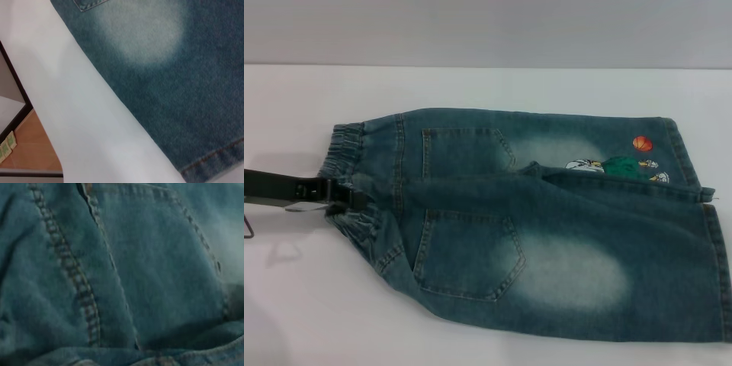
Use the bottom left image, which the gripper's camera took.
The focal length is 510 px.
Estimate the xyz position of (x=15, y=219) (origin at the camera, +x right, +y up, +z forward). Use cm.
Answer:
(-5.4, 2.8, 26.0)

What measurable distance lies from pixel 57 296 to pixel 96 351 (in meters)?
0.033

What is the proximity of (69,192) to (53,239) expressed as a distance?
0.038 m

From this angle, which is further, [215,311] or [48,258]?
[215,311]

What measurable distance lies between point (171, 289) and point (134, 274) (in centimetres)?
3.4

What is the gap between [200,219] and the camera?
408 mm

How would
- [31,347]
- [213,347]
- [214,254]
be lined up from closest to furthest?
[31,347]
[213,347]
[214,254]

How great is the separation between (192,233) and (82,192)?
114mm

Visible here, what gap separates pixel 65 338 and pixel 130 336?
45mm

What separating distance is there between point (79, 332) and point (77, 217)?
0.071 m

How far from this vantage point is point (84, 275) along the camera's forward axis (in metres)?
0.274

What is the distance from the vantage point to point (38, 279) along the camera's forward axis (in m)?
0.253

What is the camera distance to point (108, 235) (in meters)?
0.313

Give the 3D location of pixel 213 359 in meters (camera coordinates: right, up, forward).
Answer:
(0.048, -0.046, 0.288)

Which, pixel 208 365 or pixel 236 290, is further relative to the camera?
pixel 236 290

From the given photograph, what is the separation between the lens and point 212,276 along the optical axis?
38.6 cm

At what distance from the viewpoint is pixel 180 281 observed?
35.4 centimetres

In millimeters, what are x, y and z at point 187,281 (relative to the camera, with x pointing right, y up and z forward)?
(44, -5, 361)

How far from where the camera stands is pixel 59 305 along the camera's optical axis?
0.255 meters

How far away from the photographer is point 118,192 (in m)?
0.334

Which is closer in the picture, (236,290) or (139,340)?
(139,340)

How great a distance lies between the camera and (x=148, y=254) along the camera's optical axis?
0.340 meters

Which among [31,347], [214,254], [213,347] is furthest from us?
[214,254]
